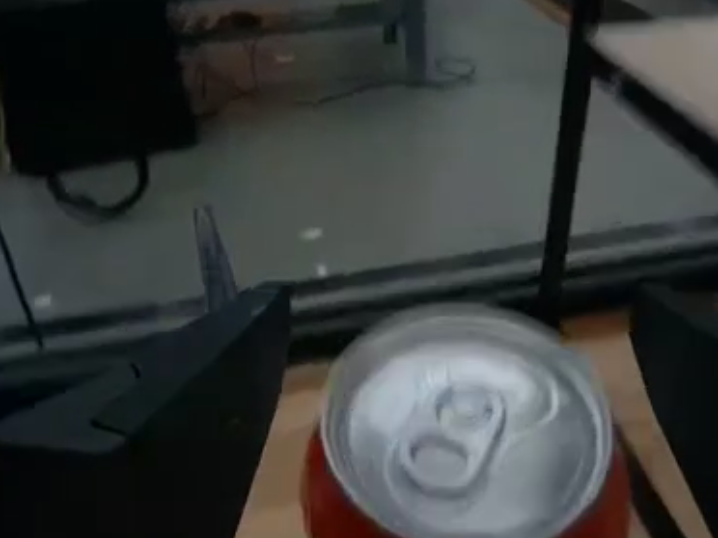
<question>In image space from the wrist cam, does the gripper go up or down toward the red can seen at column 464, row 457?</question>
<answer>down</answer>
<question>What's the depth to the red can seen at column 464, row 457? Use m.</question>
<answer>approximately 0.109 m</answer>
